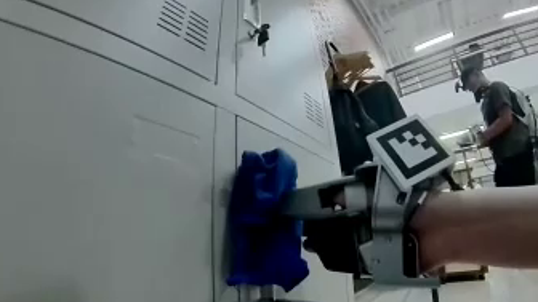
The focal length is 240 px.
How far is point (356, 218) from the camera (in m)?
0.226
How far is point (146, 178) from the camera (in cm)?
18.8
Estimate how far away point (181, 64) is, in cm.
23.9
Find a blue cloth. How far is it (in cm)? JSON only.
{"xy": [263, 238], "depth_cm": 25.0}
